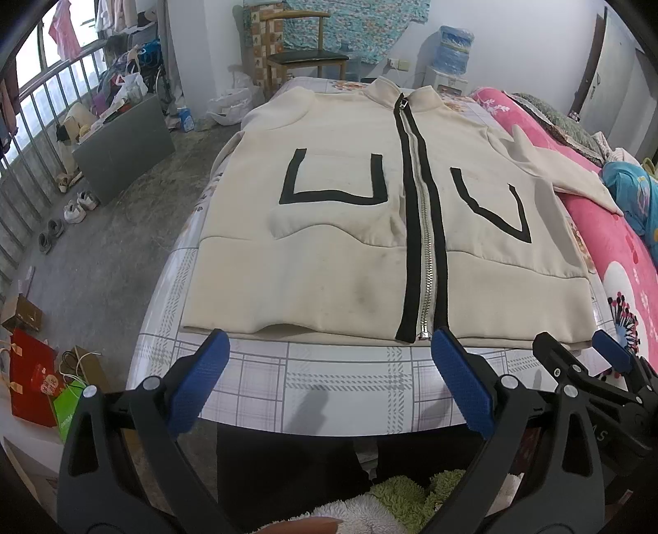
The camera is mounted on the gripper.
Prompt: distance camera the checked tabletop at pixel [329, 382]
Roughly is fine. Don't use digits.
Response: sixteen centimetres

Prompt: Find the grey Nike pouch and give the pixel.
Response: grey Nike pouch not found

Prompt: Camera-to-cream jacket at pixel [329, 229] range? Roughly is fine. Don't use digits.
Response: twenty-four centimetres

Prompt: Find a silver zipper and give the pixel.
Response: [425, 229]

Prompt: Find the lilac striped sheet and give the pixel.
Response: not visible

